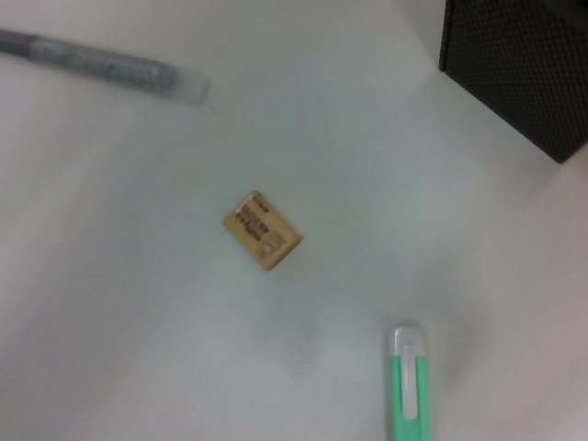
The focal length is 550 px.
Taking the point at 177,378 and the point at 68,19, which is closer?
the point at 177,378

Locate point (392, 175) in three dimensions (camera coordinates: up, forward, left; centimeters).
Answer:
(2.2, 26.0, -4.3)

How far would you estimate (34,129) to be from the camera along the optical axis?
11.75 inches

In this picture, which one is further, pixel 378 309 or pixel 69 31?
pixel 69 31

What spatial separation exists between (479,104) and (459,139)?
0.060ft

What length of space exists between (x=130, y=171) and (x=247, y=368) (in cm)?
11.5

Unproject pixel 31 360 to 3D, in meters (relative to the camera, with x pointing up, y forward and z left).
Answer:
(-0.069, 0.279, 0.133)

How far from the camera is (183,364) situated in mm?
264

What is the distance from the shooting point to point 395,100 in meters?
0.27

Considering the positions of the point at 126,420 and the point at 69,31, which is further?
the point at 69,31

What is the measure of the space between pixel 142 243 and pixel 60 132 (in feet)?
0.25

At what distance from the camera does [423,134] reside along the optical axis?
0.26 m

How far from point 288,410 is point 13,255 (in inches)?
6.38

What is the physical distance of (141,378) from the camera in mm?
267

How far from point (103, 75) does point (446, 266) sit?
19.6 centimetres

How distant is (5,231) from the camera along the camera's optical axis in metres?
0.29

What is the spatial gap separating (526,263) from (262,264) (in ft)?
0.38

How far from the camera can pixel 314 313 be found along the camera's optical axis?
0.842 ft

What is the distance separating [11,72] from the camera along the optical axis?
30.7cm

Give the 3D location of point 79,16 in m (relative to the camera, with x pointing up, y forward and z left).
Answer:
(0.111, 0.304, 0.119)

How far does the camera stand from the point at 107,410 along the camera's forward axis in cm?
26.8
